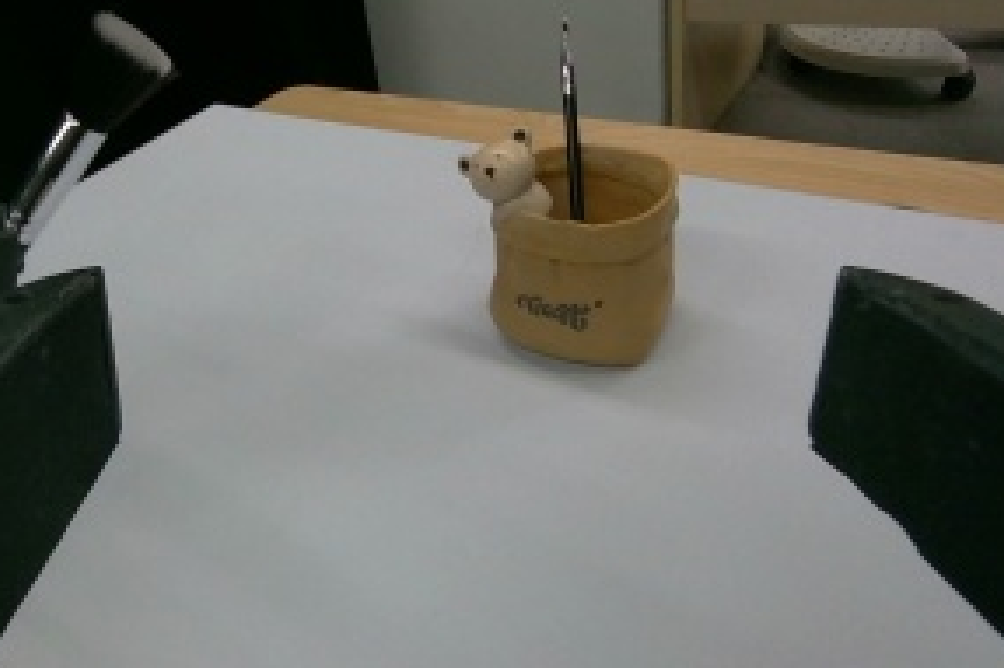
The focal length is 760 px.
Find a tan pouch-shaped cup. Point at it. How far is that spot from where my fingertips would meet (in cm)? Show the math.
Where the fingertips would meet: pixel (453, 292), depth ≈ 11.2 cm
Tan pouch-shaped cup: pixel (582, 274), depth ≈ 30.9 cm
Forward = object depth − fingertip depth = 30.9 − 11.2 = 19.7 cm
Right of the fingertips ≈ 6.8 cm
Down from the fingertips ≈ 0.4 cm
Straight-line distance = √(forward² + right² + down²) = √(19.7² + 6.8² + 0.4²) = 20.8 cm
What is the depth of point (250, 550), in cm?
29.2
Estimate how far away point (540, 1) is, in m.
1.583
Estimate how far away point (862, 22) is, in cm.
131.7
